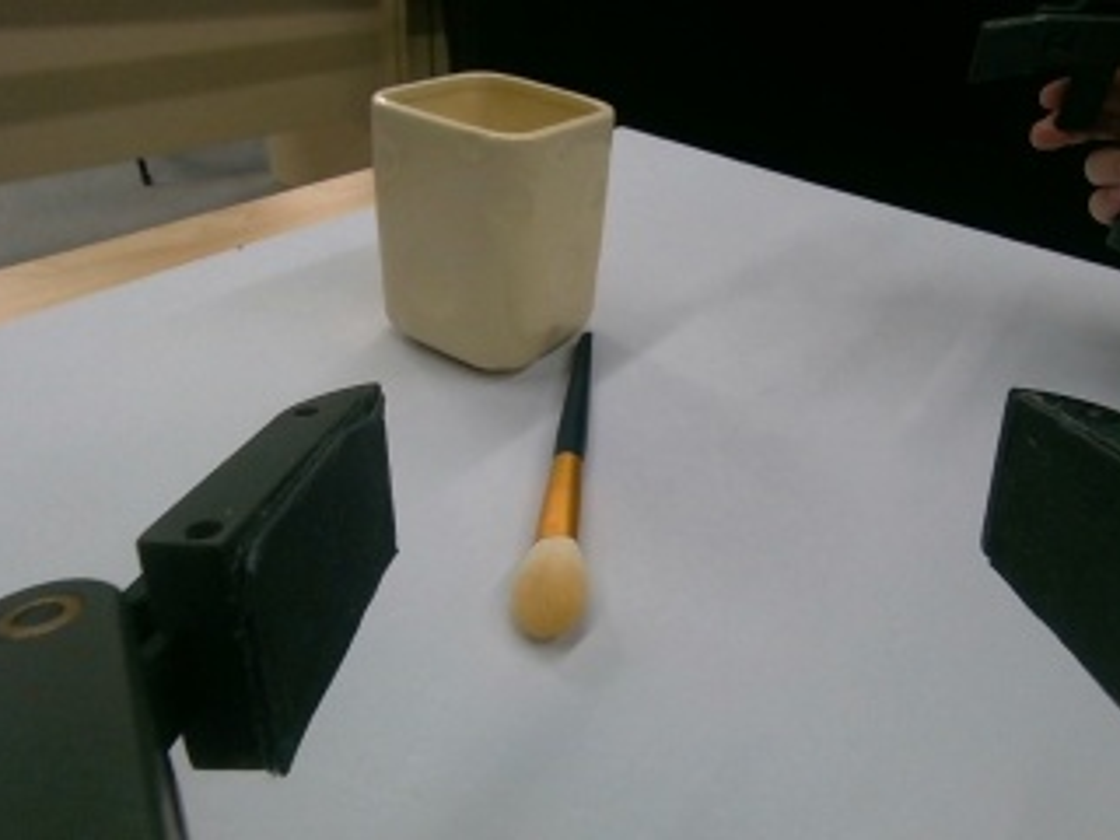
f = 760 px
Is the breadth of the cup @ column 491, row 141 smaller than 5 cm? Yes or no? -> no
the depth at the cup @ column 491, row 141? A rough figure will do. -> 29 cm
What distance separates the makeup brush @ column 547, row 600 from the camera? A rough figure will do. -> 23 cm
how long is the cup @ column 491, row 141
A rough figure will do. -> 14 cm
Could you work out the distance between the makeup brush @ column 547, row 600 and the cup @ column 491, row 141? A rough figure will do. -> 17 cm
